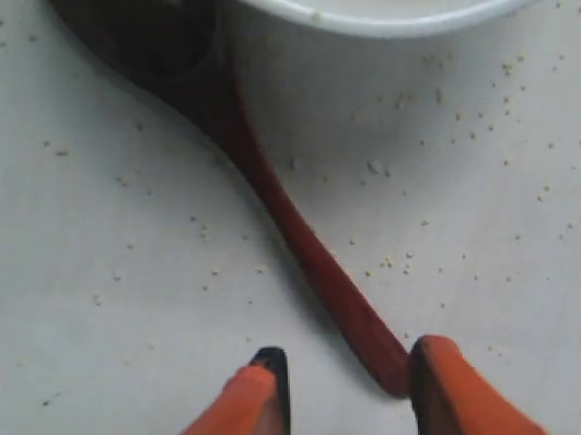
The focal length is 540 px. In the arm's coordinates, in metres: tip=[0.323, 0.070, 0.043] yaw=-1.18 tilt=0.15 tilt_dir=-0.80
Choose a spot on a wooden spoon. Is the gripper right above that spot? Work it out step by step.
Wooden spoon: at (169, 46)
Where the gripper would land: (327, 297)
Error right in the picture ≈ -0.042 m
Error up in the picture ≈ 0.074 m
Picture right, in the arm's axes = (cos(yaw), sin(yaw)) = (cos(-1.18), sin(-1.18)) = (0.381, -0.925)
Picture up, in the arm's axes = (-sin(yaw), cos(yaw)) = (0.925, 0.381)
Move = error right × picture right + error up × picture up = -0.042 × (0.381, -0.925) + 0.074 × (0.925, 0.381) = (0.052, 0.067) m
Target = tip + move = (0.323, 0.070) + (0.052, 0.067) = (0.375, 0.137) m
Distance to move = √(0.052² + 0.067²) = 0.085 m
Lined up (within 0.02 m)? 0.085 ≥ 0.02, so no
